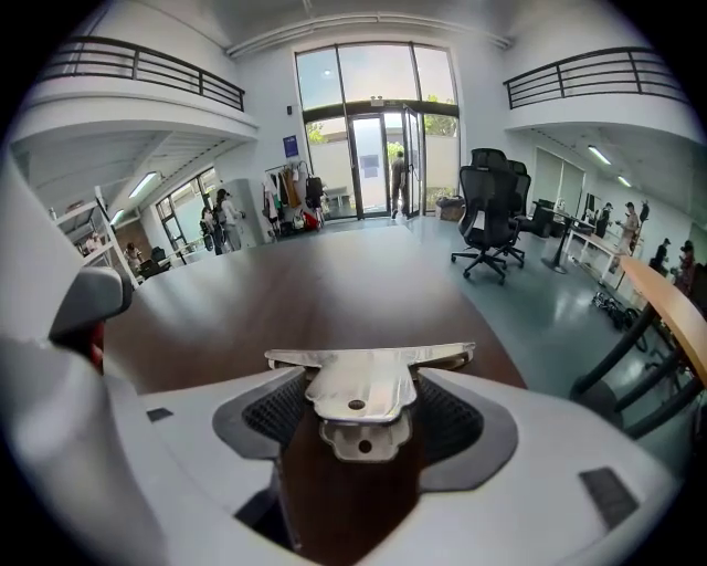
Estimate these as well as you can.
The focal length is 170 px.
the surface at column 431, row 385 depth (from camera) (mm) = 69
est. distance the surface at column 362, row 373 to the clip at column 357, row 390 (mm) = 13
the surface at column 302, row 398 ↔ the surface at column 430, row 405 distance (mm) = 69
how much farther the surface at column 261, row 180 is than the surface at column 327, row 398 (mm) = 2348
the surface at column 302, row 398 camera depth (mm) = 82
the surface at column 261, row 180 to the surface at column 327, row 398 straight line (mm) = 3429
